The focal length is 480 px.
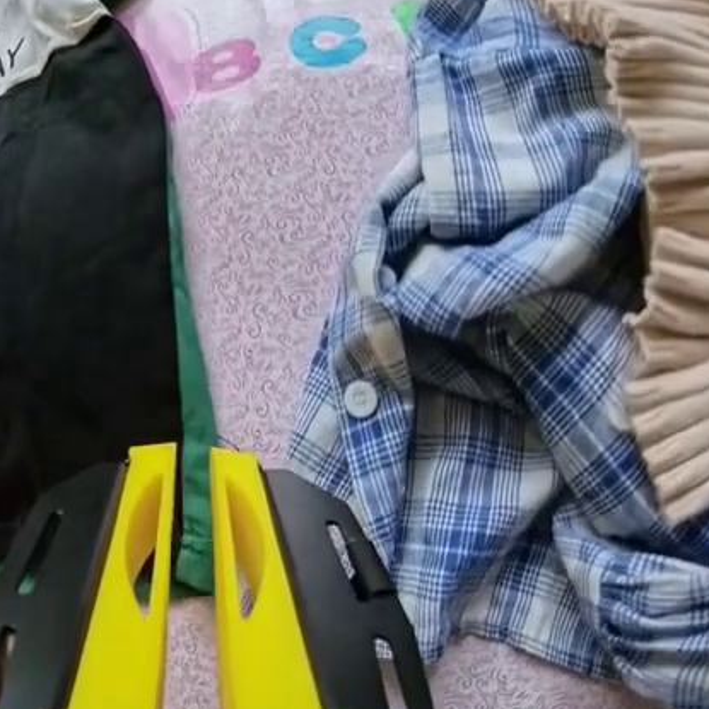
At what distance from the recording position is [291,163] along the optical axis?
0.988ft

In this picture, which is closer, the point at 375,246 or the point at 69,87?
the point at 375,246

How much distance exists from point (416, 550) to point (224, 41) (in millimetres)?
369

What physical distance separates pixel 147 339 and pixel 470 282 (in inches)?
7.50

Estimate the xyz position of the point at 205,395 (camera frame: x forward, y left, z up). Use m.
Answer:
(0.274, 0.087, -0.023)

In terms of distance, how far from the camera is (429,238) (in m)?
0.238

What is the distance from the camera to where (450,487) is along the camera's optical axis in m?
0.235

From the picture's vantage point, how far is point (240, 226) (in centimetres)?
29.7

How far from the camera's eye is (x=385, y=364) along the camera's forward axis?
0.757ft

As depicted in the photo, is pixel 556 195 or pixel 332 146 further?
pixel 332 146

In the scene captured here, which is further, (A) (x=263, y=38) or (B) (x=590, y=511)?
(A) (x=263, y=38)

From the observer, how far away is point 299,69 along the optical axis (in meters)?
0.315

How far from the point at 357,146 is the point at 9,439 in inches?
12.36

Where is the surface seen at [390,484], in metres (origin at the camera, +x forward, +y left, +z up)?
(0.229, -0.019, -0.060)

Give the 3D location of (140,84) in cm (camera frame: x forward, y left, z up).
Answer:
(31.3, 14.1, 21.0)

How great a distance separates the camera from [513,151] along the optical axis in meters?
0.224

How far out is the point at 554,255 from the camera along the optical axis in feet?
0.635

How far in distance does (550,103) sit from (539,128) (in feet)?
0.050

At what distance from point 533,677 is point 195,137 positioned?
0.392 metres

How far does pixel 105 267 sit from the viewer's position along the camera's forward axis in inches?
11.61

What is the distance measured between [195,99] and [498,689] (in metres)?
0.421
